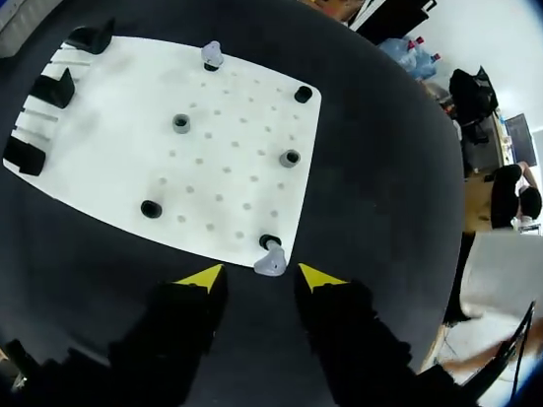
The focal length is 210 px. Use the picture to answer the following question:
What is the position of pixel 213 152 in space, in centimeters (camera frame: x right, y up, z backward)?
(-4.0, 3.5, -13.5)

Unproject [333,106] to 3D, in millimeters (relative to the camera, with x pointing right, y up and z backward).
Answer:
(60, 91, -177)

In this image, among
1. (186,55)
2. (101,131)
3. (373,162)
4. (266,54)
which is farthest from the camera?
(373,162)

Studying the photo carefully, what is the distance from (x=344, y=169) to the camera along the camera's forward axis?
17.4cm

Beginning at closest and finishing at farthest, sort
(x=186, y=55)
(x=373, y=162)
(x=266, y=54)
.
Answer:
1. (x=186, y=55)
2. (x=266, y=54)
3. (x=373, y=162)

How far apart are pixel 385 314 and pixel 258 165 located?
0.686 feet

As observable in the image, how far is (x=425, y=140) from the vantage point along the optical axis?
22.9 cm

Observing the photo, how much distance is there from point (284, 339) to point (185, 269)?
3.89 inches

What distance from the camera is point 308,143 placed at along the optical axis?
15.9cm

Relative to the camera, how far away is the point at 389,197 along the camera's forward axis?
191 millimetres

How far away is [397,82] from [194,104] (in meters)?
0.28

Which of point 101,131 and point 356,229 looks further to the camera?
point 356,229

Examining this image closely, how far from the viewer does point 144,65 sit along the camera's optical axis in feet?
0.39

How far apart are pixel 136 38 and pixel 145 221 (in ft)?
0.55

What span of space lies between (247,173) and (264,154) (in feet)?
0.06

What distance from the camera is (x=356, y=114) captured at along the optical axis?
0.19 meters

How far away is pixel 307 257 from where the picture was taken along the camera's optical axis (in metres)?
0.16

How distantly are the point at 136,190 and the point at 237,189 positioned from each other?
0.228 feet

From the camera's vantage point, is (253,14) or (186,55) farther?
(253,14)

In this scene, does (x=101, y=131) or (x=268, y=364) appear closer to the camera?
(x=101, y=131)

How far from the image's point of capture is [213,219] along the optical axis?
13.3 cm

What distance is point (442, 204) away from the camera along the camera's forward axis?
0.23 m

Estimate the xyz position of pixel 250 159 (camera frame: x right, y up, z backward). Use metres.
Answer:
(-0.014, 0.031, -0.143)
